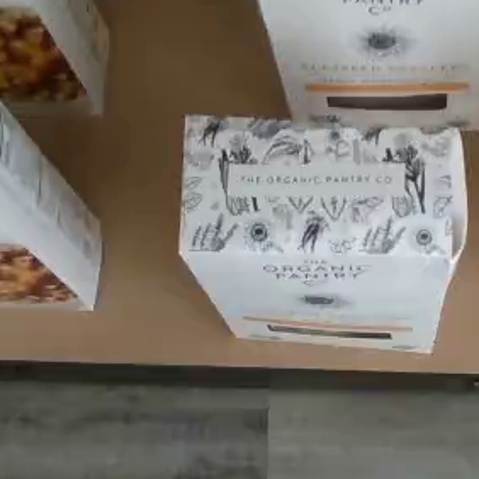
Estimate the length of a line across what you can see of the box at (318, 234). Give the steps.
Physical size ≈ 12.2 cm
Edge pixels: (183, 227), (464, 242)
Apparent size = sqrt((464 - 183)^2 + (242 - 227)^2) = 281 px
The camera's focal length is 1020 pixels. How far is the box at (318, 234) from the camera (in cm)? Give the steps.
Distance from the camera = focal length * physical size / apparent size = 1020 * 12.2 / 281 = 44.3 cm
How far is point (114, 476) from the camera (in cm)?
68.4
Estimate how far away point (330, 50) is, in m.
0.537
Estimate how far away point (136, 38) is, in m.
0.663
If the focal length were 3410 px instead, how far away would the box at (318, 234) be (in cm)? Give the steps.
Distance from the camera = focal length * physical size / apparent size = 3410 * 12.2 / 281 = 148.0 cm
